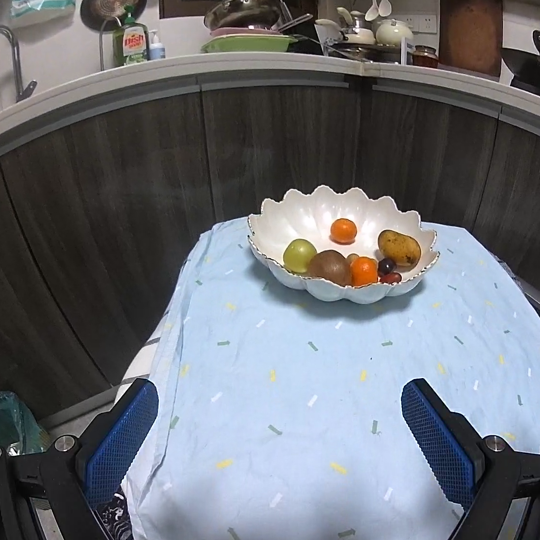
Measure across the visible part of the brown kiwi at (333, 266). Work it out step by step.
Actual size ~ 5.2 cm
Edges: (310, 260), (350, 272)
Apparent size = sqrt((350 - 310)**2 + (272 - 260)**2) = 42 px
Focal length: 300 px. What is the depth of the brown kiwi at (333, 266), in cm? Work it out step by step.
Depth = focal length * actual size / apparent size = 300 * 5.2 / 42 = 37.1 cm
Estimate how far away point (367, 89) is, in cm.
61.5
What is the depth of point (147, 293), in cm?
62.7
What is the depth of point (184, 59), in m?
0.376
